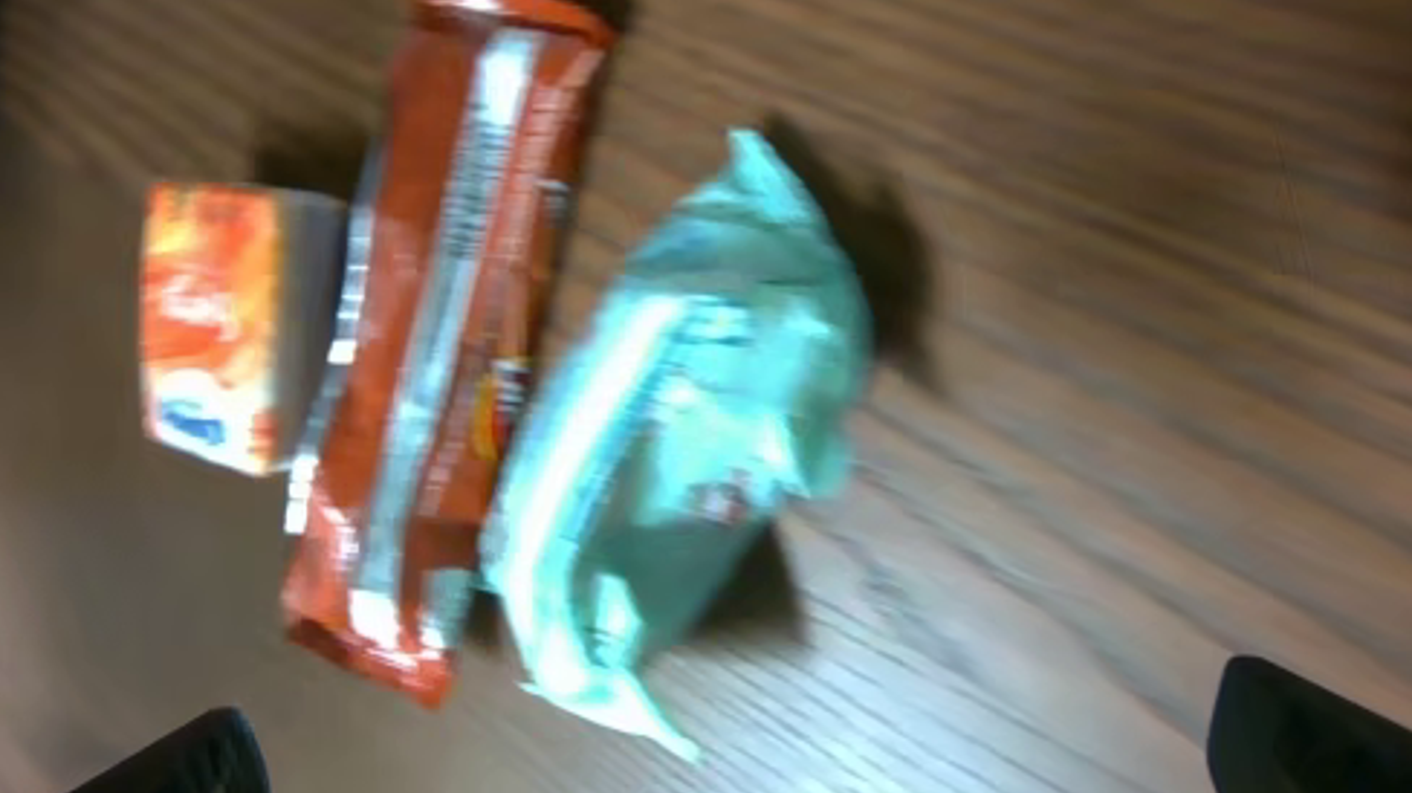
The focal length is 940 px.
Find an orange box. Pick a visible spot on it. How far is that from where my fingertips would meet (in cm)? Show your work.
Where the fingertips would meet: pixel (707, 766), depth ≈ 9.5 cm
Orange box: pixel (238, 256), depth ≈ 23.5 cm
Forward = object depth - fingertip depth = 23.5 - 9.5 = 14.0 cm
Right of the fingertips ≈ -11.8 cm
Down from the fingertips ≈ -7.6 cm
Distance = √(forward² + right² + down²) = √(14.0² + (-11.8)² + (-7.6)²) = 19.8 cm
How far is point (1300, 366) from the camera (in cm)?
15.6
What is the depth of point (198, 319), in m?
0.244
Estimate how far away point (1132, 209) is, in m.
0.166
